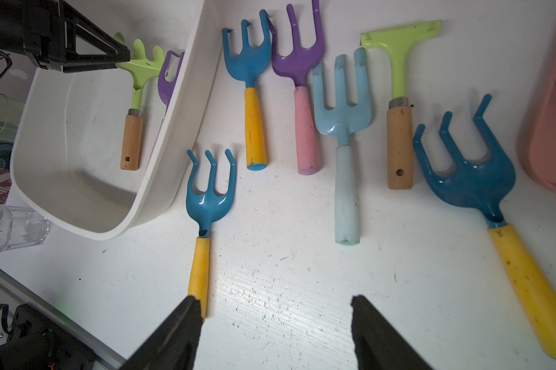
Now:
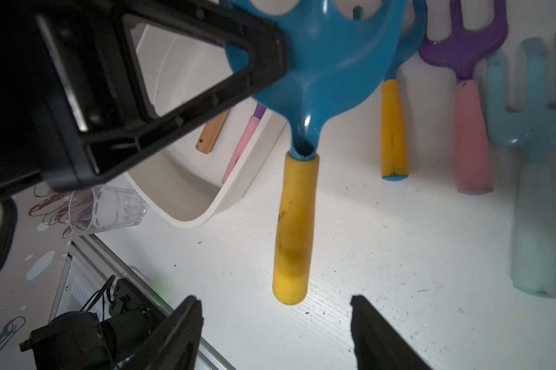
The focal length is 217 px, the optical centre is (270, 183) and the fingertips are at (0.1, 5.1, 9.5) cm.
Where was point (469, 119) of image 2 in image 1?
[300, 116]
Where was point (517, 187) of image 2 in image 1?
[336, 166]
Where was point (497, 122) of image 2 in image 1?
[319, 117]
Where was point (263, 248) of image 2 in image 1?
[161, 246]
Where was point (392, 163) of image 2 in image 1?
[251, 155]
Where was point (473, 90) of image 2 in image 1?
[303, 94]
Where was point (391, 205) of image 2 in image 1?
[259, 191]
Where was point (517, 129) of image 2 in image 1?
[331, 121]
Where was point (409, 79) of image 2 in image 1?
[268, 87]
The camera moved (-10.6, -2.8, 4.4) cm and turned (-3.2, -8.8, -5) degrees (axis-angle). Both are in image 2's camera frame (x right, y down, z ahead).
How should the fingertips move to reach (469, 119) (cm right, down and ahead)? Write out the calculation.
Match in image 1: (300, 116)
Lens distortion: small
With the camera's turn undone = (300, 116) rotated by (3.2, 8.8, 5) degrees = (343, 104)
Disparity in x = 343 − 469 = -126 px
Pixels from centre = 343 − 270 = 73 px
Depth = (focal length × move right − pixels from centre × move ahead) ÷ disparity = (217 × (-10.6) − 73 × 4.4) ÷ (-126) = (-2300.2 − 321.2) ÷ (-126) = -2621.4 ÷ (-126) = 20.8 cm
Right of the camera ≈ 19.1 cm
Down from the camera ≈ -5.7 cm
From the fingertips = (right, down, depth) − fingertips = (19.1, -5.7, 20.8) − (0.1, 5.1, 9.5) = (19.0, -10.8, 11.3) cm
If I closed now, would that point be between the fingertips? no
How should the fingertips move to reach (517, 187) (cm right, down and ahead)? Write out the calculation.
Match in image 1: (336, 166)
Lens distortion: small
With the camera's turn undone = (336, 166) rotated by (3.2, 8.8, 5) degrees = (377, 160)
Disparity in x = 377 − 517 = -140 px
Pixels from centre = 377 − 270 = 107 px
Depth = (focal length × move right − pixels from centre × move ahead) ÷ disparity = (217 × (-10.6) − 107 × 4.4) ÷ (-140) = (-2300.2 − 470.8) ÷ (-140) = -2771 ÷ (-140) = 19.8 cm
Right of the camera = (x − centre x) × depth ÷ focal length = (517 − 270) × 19.8 ÷ 217 = 22.5 cm
Down from the camera = (y − centre y) × depth ÷ focal length = (187 − 183) × 19.8 ÷ 217 = 0.4 cm
From the fingertips = (right, down, depth) − fingertips = (22.5, 0.4, 19.8) − (0.1, 5.1, 9.5) = (22.4, -4.7, 10.3) cm
If I closed now, would that point be between the fingertips? no
